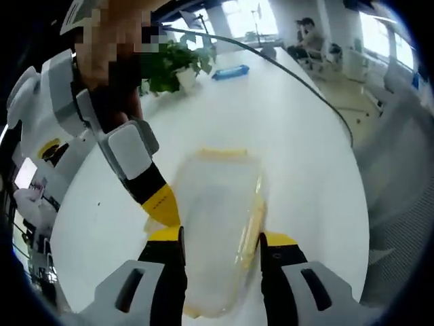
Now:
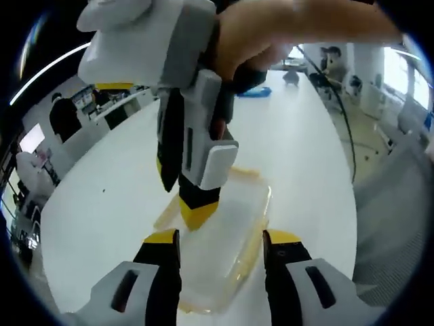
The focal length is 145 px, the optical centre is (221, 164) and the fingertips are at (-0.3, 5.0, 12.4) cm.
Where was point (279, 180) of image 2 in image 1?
[269, 156]
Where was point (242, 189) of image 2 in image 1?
[232, 170]
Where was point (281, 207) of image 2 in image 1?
[276, 184]
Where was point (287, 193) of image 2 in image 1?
[281, 167]
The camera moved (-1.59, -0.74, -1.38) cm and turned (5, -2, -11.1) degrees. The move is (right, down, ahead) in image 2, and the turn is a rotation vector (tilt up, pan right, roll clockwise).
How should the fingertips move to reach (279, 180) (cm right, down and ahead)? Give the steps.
Match in image 1: (269, 156)
Lens distortion: small
With the camera's turn undone = (269, 156) rotated by (-5, 2, 11.1) degrees = (274, 179)
Shift in x = 274 - 279 = -5 px, too small to triangulate
Estimated depth ≈ 25.6 cm
Right of the camera ≈ 10.9 cm
Down from the camera ≈ 3.1 cm
Offset = (right, down, depth) - fingertips = (10.9, 3.1, 25.6) - (-0.3, 5.0, 12.4) = (11.2, -1.9, 13.2) cm
Would closing now pinch that exact spot? no
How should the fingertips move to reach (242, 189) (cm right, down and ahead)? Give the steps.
Match in image 1: (232, 170)
Lens distortion: small
With the camera's turn undone = (232, 170) rotated by (-5, 2, 11.1) degrees = (235, 185)
Shift in x = 235 - 242 = -7 px, too small to triangulate
Estimated depth ≈ 25.8 cm
Right of the camera ≈ 3.9 cm
Down from the camera ≈ 4.6 cm
Offset = (right, down, depth) - fingertips = (3.9, 4.6, 25.8) - (-0.3, 5.0, 12.4) = (4.2, -0.4, 13.4) cm
Would closing now pinch that exact spot? no
